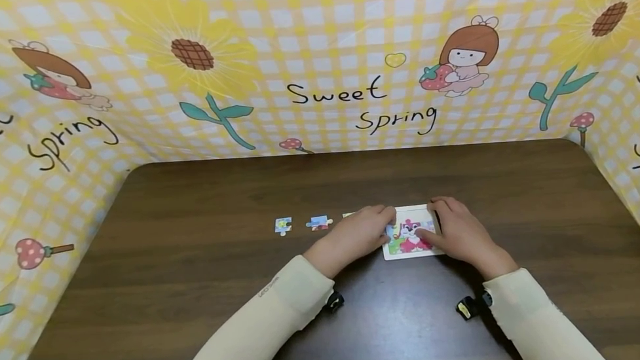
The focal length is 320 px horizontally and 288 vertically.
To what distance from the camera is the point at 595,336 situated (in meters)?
0.430

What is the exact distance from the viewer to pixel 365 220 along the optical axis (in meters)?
0.490

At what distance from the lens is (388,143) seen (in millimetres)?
678

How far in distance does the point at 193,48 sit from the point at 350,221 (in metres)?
0.356

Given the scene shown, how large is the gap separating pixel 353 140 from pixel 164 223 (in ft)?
1.324

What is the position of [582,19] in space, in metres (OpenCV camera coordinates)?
(0.390, -0.266, 0.413)

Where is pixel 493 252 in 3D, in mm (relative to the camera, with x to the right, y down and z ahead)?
(255, 120, 447)

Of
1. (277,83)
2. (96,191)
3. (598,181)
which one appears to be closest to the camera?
(277,83)

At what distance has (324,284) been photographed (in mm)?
435

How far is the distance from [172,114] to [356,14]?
1.273 ft

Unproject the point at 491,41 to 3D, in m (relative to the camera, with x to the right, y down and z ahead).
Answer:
(0.259, -0.233, 0.442)

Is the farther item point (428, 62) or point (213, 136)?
point (213, 136)

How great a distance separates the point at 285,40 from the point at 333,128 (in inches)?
8.75

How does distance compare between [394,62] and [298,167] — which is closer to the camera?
[394,62]

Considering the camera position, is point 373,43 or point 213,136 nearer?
point 373,43

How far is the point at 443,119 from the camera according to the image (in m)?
0.600

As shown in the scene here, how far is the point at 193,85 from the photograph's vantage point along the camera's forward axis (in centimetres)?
54.5

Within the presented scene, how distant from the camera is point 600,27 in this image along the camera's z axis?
0.429 meters

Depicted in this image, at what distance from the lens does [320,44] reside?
1.423ft

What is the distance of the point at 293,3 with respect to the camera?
1.262ft

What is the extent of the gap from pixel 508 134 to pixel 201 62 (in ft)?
2.003

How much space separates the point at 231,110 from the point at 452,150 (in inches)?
18.56

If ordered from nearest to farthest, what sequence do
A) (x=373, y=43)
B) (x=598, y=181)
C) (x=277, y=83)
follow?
1. (x=373, y=43)
2. (x=277, y=83)
3. (x=598, y=181)
